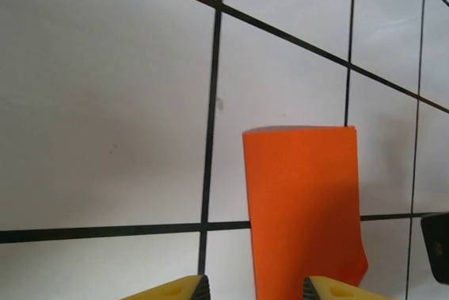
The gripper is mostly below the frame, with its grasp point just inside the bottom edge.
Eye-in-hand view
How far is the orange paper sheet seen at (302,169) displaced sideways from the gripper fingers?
2.7 centimetres to the right
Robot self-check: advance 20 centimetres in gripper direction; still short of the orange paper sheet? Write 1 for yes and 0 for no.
0
